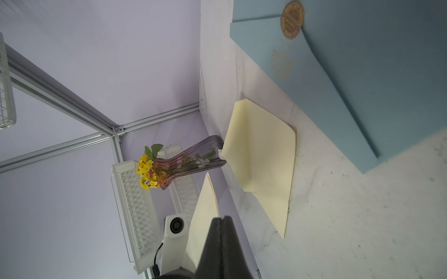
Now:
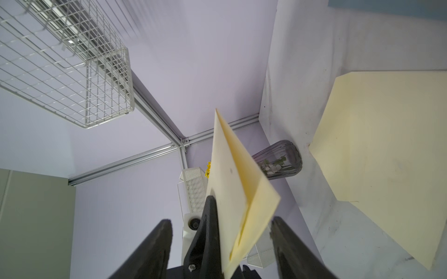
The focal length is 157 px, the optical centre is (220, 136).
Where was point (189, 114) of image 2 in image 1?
[119, 103]
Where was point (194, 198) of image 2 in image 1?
[131, 191]
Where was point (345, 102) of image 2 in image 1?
[243, 122]
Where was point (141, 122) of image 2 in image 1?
[51, 112]
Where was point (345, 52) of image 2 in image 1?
[243, 81]
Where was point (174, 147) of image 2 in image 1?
[105, 136]
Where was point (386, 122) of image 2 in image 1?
[263, 143]
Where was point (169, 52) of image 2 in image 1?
[76, 38]
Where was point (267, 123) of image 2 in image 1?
[205, 114]
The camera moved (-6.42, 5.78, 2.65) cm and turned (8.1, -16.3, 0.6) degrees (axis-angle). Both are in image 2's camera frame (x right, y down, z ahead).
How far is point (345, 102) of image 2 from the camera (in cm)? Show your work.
In image 1: (243, 122)
Lens distortion: small
With the camera's turn undone = (243, 122) rotated by (-8.1, 16.3, -0.6) degrees = (292, 144)
Disparity in x = 292 - 345 = -53 px
Pixels from centre = 292 - 220 = 72 px
Depth = (focal length * move right - pixels from centre * move ahead) / disparity = (157 * (-6.42) - 72 * 2.65) / (-53) = (-1007.94 - 190.8) / (-53) = -1198.74 / (-53) = 22.6 cm
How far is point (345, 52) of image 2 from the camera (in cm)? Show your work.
In image 1: (243, 81)
Lens distortion: small, but non-square pixels can throw off triangulation
Depth ≈ 21.0 cm
